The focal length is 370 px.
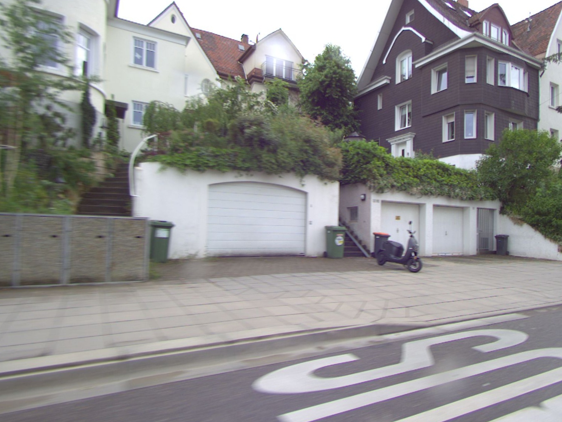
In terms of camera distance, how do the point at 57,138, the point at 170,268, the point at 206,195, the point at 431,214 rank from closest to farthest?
1. the point at 170,268
2. the point at 57,138
3. the point at 206,195
4. the point at 431,214

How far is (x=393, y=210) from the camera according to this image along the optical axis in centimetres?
1501

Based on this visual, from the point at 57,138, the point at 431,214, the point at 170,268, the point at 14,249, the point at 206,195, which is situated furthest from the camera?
the point at 431,214

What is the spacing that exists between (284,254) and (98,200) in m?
5.70

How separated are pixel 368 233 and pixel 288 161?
443cm

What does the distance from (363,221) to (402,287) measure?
685 centimetres

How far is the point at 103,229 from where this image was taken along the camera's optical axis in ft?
23.8

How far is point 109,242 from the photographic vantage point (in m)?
7.26

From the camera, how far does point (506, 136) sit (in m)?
16.7

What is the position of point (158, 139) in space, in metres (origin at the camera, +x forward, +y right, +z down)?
(13.57, -4.32, -2.43)

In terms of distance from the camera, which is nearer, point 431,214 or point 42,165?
point 42,165

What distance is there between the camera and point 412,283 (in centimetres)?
796

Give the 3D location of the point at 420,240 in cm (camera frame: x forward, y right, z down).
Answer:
(1539, 592, 119)

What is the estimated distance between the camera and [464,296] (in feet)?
22.6

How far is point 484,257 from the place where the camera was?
14.3 metres

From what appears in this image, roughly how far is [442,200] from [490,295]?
9.54 m

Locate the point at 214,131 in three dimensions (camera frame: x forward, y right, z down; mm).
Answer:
(11792, -2061, -2364)

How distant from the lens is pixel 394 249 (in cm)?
1085

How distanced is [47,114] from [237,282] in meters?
8.13

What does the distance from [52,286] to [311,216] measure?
26.1 ft

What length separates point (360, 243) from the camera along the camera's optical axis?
46.8 feet

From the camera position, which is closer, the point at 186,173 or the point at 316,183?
the point at 186,173

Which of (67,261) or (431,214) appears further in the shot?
(431,214)
